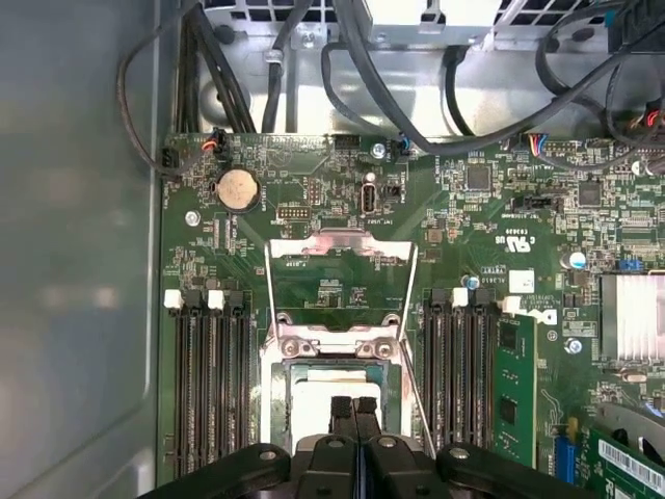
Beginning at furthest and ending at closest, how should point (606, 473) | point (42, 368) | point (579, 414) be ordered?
point (579, 414), point (606, 473), point (42, 368)

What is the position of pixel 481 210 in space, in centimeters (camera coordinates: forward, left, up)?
(21.1, -7.8, 2.2)

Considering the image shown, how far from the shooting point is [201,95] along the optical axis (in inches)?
8.99

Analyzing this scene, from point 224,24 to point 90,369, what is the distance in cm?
18.4

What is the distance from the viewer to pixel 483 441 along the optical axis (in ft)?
0.667

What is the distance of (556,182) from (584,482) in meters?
0.145

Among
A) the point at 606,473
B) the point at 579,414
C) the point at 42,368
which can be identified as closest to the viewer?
the point at 42,368

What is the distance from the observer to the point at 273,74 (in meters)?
0.227

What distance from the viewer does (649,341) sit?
7.85 inches

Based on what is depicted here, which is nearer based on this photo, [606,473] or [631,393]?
[606,473]

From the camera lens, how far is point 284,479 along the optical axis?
100 mm

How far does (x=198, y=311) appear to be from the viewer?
0.197 meters

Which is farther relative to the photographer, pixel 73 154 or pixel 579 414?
pixel 579 414

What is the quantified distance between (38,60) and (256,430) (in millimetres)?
176

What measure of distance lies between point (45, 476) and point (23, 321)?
0.052 metres

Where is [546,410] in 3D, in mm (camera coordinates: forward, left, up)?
(208, -110, -79)

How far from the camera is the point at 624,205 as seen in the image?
21.1cm

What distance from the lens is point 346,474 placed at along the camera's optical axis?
0.093m

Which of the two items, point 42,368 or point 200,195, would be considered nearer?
point 42,368

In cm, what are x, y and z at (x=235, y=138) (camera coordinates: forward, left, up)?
(21.2, 4.9, 5.9)

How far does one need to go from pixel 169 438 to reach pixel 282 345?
7.4 centimetres

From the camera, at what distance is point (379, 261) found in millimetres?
210

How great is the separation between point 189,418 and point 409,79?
0.213m
